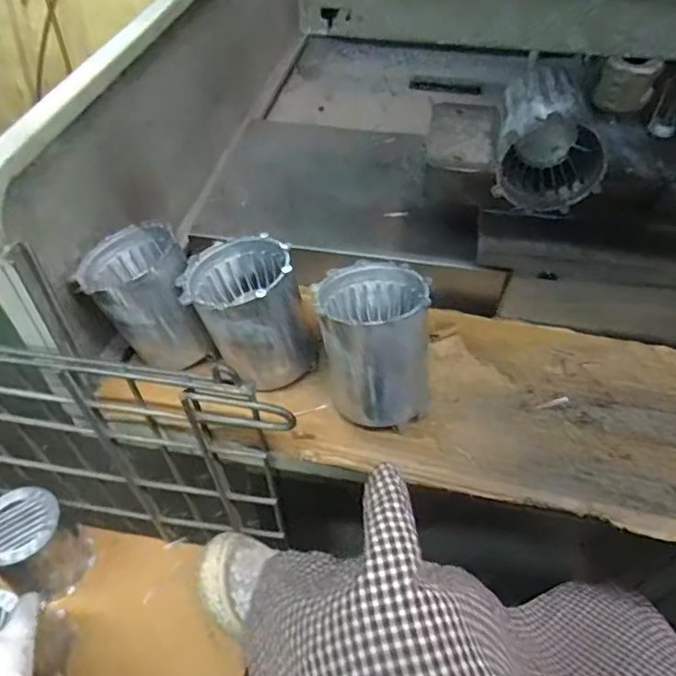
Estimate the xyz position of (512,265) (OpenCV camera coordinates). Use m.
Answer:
(0.168, -0.070, 0.537)

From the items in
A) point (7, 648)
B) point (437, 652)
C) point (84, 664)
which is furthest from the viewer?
point (84, 664)

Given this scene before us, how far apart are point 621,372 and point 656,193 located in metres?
0.178

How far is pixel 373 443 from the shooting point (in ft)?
1.605

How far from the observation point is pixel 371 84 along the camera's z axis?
1.089m

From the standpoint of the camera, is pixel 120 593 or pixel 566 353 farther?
pixel 120 593

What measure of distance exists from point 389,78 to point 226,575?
935mm

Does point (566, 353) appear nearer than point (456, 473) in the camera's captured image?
No

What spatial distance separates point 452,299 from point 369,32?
346 mm

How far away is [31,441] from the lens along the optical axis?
57.4 cm

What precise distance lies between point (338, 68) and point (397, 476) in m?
0.989

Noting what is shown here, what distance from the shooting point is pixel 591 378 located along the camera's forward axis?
21.52 inches

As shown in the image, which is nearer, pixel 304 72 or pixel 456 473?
pixel 456 473

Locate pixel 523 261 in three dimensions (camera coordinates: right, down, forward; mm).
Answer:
(178, -74, 534)

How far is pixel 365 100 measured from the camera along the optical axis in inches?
40.08

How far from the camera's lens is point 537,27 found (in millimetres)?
327

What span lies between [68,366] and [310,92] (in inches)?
30.82

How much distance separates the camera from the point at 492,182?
1.716 feet

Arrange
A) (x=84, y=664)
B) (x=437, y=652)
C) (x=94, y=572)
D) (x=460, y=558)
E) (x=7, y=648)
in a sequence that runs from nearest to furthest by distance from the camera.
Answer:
(x=437, y=652) < (x=7, y=648) < (x=84, y=664) < (x=94, y=572) < (x=460, y=558)

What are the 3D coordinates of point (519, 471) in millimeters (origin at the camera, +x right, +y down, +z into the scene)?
(154, 113, 474)

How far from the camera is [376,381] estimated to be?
457 millimetres

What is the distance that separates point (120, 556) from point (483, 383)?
49.5 cm

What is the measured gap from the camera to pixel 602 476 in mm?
478
